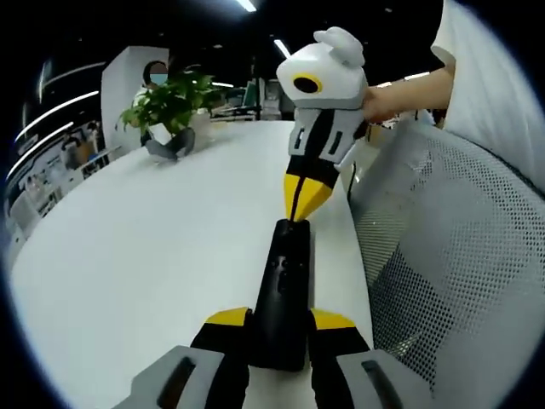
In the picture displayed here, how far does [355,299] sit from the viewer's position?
0.13m

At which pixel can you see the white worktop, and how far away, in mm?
[145, 256], 161 mm

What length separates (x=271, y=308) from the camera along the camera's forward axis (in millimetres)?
107

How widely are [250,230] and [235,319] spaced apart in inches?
4.99

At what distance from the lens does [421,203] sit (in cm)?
14.1

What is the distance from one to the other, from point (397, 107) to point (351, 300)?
20.5cm

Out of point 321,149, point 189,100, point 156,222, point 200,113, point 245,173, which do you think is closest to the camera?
point 321,149

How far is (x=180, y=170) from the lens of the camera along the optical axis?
376mm

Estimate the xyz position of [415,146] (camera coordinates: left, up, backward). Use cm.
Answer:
(-16.4, 8.9, -16.3)

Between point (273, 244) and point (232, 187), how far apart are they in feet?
0.56

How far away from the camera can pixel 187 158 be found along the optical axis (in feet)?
1.52

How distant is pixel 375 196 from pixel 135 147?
2.50 m

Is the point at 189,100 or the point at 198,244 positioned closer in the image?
the point at 198,244

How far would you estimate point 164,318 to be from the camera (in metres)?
0.11

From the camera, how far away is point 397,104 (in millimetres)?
138

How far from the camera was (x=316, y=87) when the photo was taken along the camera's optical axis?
11.7 cm

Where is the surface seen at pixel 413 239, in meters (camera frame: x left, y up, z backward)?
(-0.125, -0.020, -0.137)

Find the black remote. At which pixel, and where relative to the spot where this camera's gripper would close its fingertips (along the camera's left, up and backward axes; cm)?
(284, 295), offset (-0.5, -0.1, 1.0)

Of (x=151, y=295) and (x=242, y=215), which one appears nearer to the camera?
(x=151, y=295)
